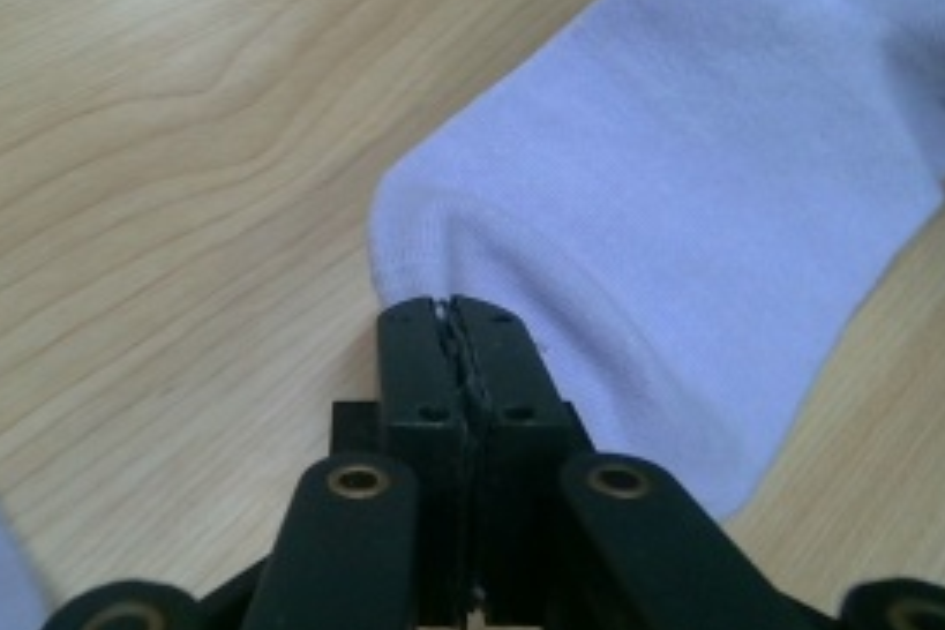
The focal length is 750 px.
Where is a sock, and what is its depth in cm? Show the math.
Pixel: (673, 195)
Edges: (592, 7), (892, 258)
Size in pixels = sqrt((892 - 592)^2 + (258 - 7)^2) = 391 px
Actual size: about 7.8 cm
Depth = focal length * actual size / size in pixels = 750 * 7.8 / 391 = 15.0 cm
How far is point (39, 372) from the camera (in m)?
0.152
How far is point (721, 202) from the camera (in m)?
0.144
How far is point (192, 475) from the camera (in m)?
0.146
